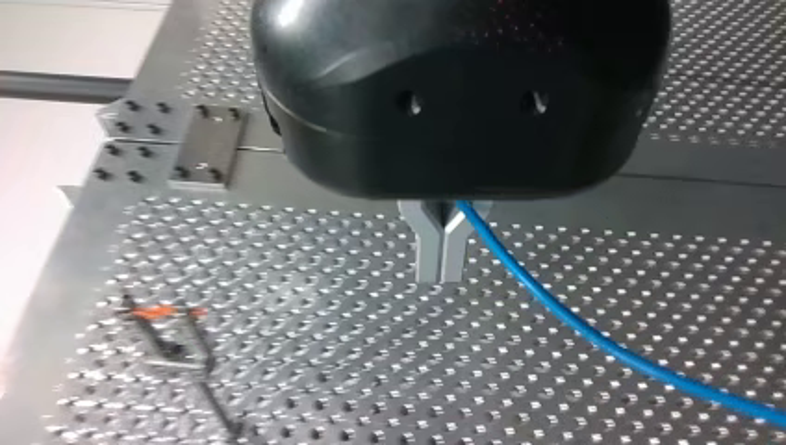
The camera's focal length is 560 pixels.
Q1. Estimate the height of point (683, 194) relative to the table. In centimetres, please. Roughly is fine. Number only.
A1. 0

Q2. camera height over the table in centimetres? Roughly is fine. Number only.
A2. 39

